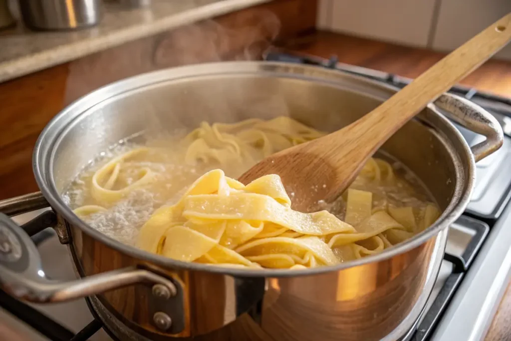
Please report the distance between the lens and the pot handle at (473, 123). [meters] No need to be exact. Maybe 0.47 m.
